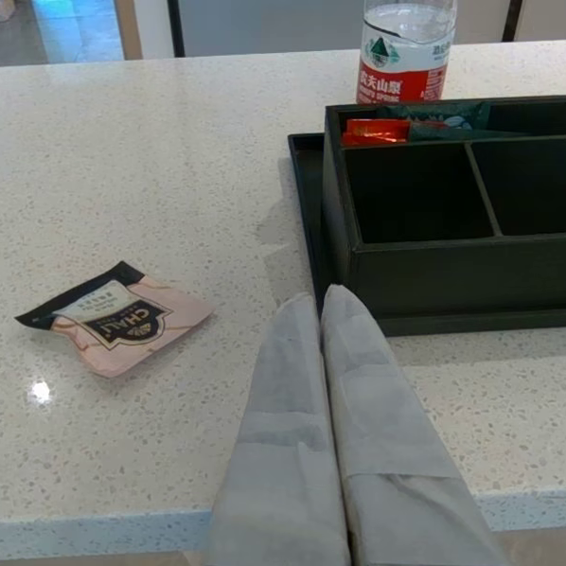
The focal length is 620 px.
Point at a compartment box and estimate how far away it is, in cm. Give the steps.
Position in the image: (477, 225)
Opposite edges: (479, 140), (487, 309)
Size in the image = √((487 − 479)² + (309 − 140)²) = 169 px
Real size ≈ 10.6 cm
Depth = focal length × real size / size in the image = 620 × 10.6 / 169 = 38.9 cm
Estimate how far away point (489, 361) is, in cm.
36.0
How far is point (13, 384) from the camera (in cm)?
36.1
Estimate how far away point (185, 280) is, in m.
0.423
